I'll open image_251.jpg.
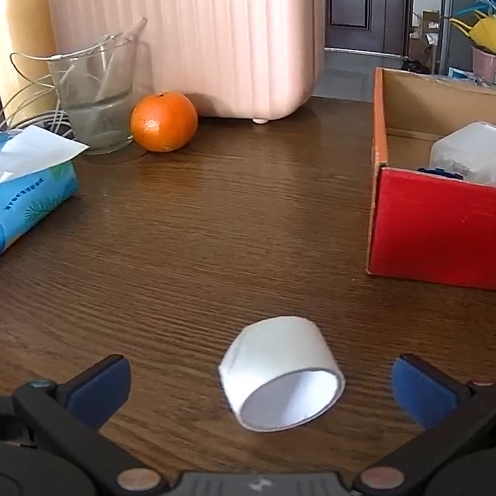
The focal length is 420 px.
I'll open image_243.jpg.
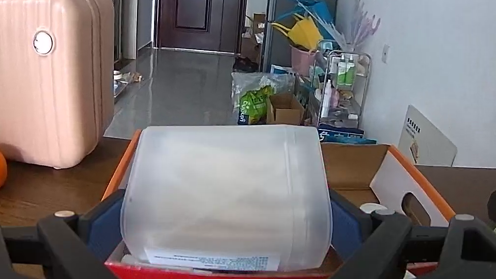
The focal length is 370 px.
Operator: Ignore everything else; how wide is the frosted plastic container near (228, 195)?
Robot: 7.7 centimeters.
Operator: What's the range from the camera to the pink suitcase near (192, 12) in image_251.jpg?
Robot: 34.9 centimeters.
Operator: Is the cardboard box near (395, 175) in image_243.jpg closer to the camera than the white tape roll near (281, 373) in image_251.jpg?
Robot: No.
